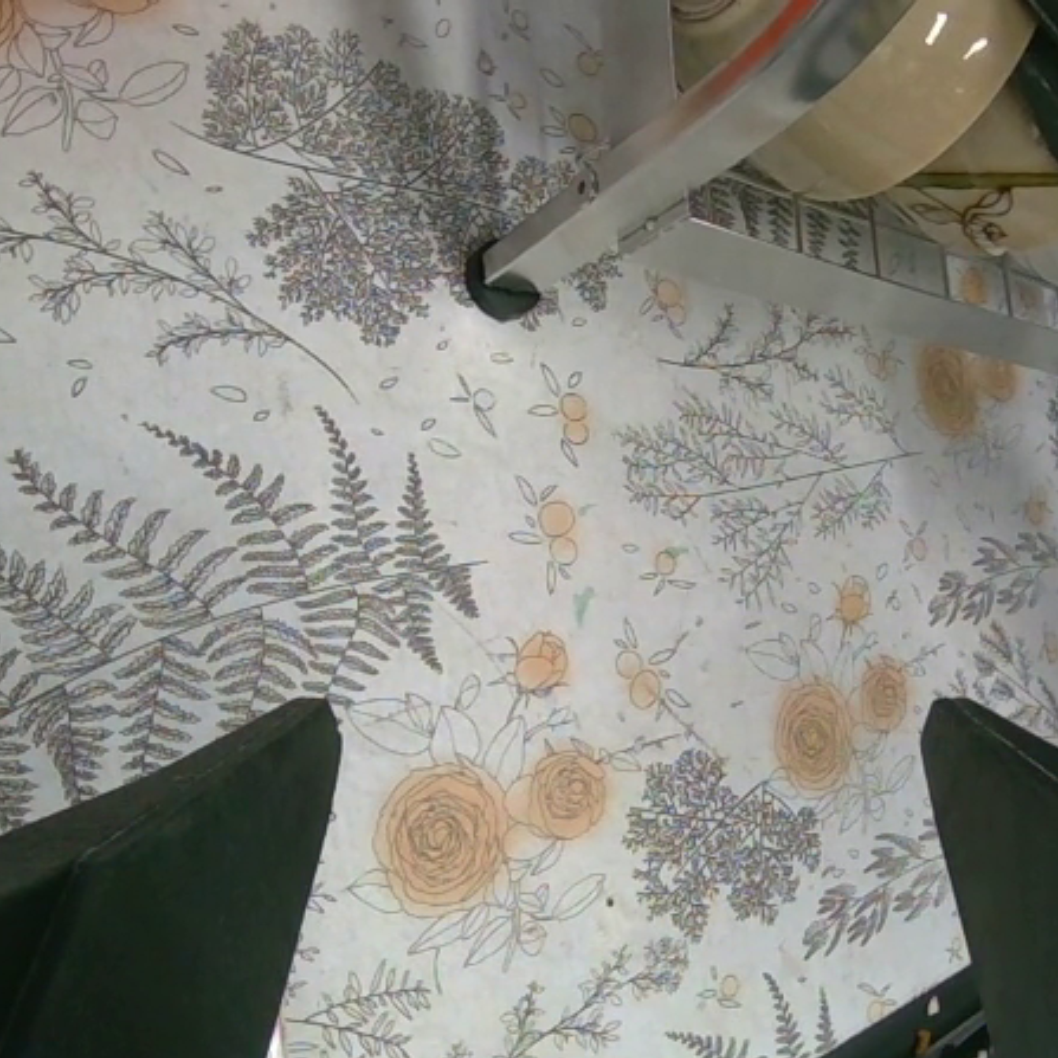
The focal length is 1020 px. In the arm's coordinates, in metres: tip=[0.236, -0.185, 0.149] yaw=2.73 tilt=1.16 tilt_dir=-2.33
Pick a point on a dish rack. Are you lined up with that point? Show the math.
Dish rack: at (663, 202)
Spot straight below the gripper: (307, 724)
Error right in the picture ≈ 0.056 m
Error up in the picture ≈ 0.129 m
Picture right, in the arm's axes = (cos(yaw), sin(yaw)) = (cos(2.73), sin(2.73)) = (-0.916, 0.400)
Picture up, in the arm's axes = (-sin(yaw), cos(yaw)) = (-0.400, -0.916)
Move = error right × picture right + error up × picture up = 0.056 × (-0.916, 0.400) + 0.129 × (-0.400, -0.916) = (-0.103, -0.096) m
Goal = tip + move = (0.236, -0.185) + (-0.103, -0.096) = (0.133, -0.281) m
Distance to move = √((-0.103)² + (-0.096)²) = 0.141 m
Lined up (within 0.02 m)? 0.141 ≥ 0.02, so no
